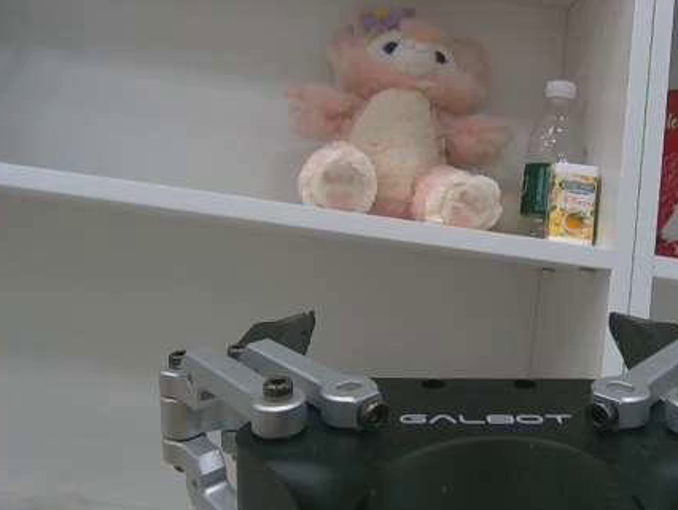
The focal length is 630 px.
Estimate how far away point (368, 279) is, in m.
0.758
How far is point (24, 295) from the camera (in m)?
0.719
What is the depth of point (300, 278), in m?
0.750
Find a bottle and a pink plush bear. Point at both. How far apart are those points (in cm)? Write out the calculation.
Bottle: at (556, 141), depth ≈ 65.6 cm
Pink plush bear: at (400, 125), depth ≈ 66.1 cm
Gap in the image plane ≈ 16.5 cm
Depth gap = 66.1 − 65.6 = 0.5 cm
Straight-line distance = √(gap in the image plane² + depth gap²) = √(16.5² + 0.5²) = 16.5 cm
